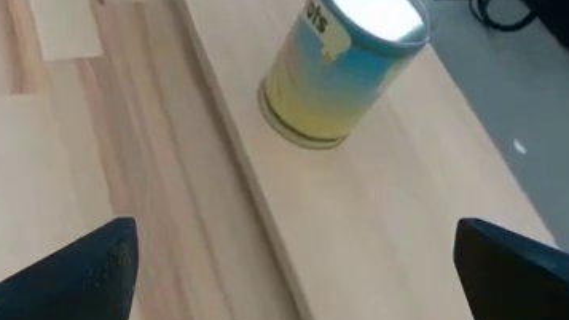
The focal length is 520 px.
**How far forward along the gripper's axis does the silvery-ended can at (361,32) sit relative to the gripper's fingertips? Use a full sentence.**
The forward distance from the fingertips along the gripper's pointing direction to the silvery-ended can at (361,32) is 160 millimeters.

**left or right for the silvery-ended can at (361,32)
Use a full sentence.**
In the photo, the silvery-ended can at (361,32) is found to the right of the gripper.

